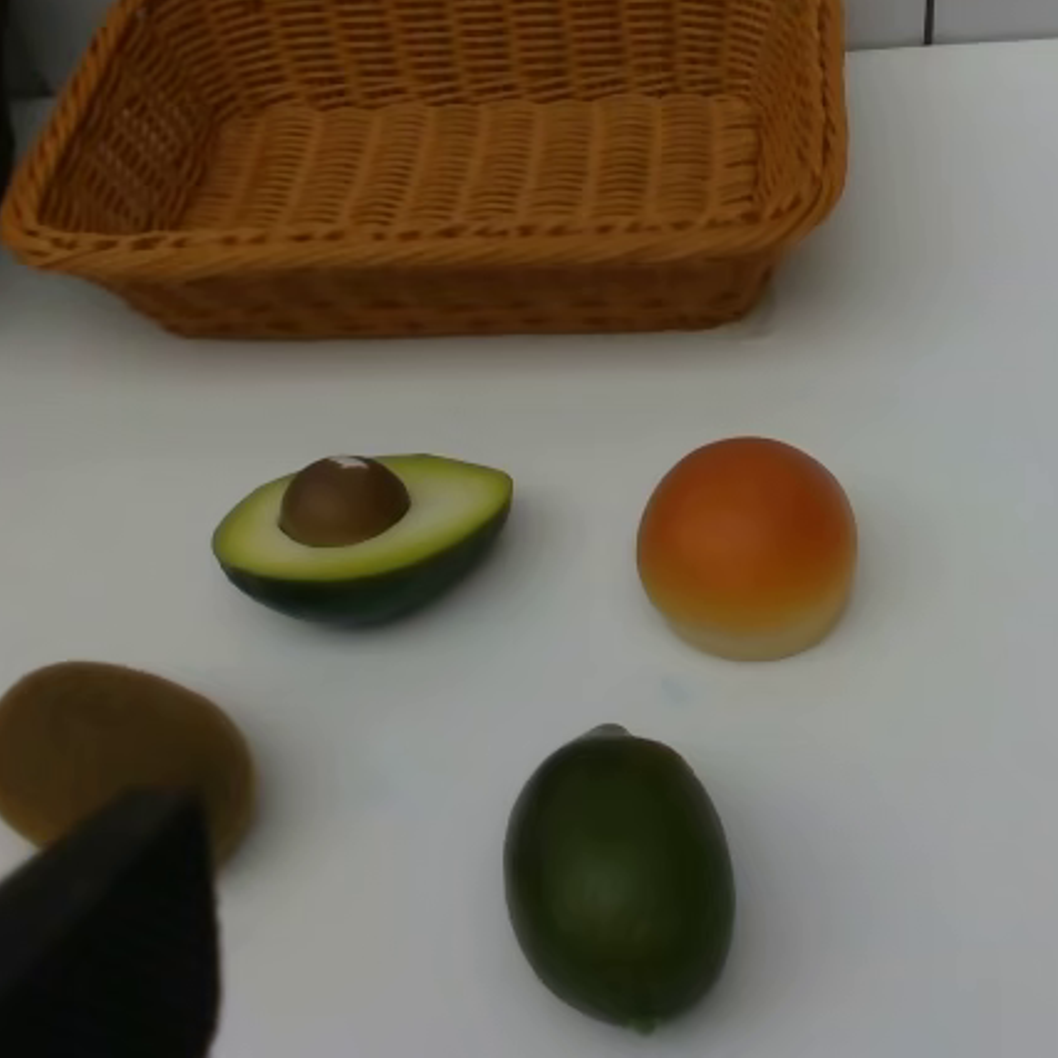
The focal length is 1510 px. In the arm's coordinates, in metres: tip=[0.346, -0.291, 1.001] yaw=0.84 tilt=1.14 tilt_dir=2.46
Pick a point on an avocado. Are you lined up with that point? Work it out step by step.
Avocado: pixel (615, 858)
Spot straight below the gripper: below the image
Gap right in the image ≈ -0.029 m
Gap up in the image ≈ 0.111 m
Image right, in the arm's axes = (cos(yaw), sin(yaw)) = (cos(0.84), sin(0.84)) = (0.667, 0.745)
Image up, in the arm's axes = (-sin(yaw), cos(yaw)) = (-0.745, 0.667)
Move = gap right * image right + gap up * image up = -0.029 * (0.667, 0.745) + 0.111 * (-0.745, 0.667) = (-0.102, 0.052) m
Goal = tip + move = (0.346, -0.291) + (-0.102, 0.052) = (0.244, -0.239) m
Distance to move = sqrt((-0.102)^2 + 0.052^2) = 0.114 m
Lined up (within 0.02 m)? 0.114 >= 0.02, so no
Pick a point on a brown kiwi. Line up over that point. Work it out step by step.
Brown kiwi: pixel (80, 734)
Spot straight below the gripper: below the image
Gap right in the image ≈ -0.171 m
Gap up in the image ≈ 0.161 m
Image right, in the arm's axes = (cos(yaw), sin(yaw)) = (cos(0.84), sin(0.84)) = (0.667, 0.745)
Image up, in the arm's axes = (-sin(yaw), cos(yaw)) = (-0.745, 0.667)
Move = gap right * image right + gap up * image up = -0.171 * (0.667, 0.745) + 0.161 * (-0.745, 0.667) = (-0.234, -0.020) m
Goal = tip + move = (0.346, -0.291) + (-0.234, -0.020) = (0.112, -0.311) m
Distance to move = sqrt((-0.234)^2 + (-0.020)^2) = 0.235 m
Lined up before the move (within 0.02 m)? 0.235 >= 0.02, so no
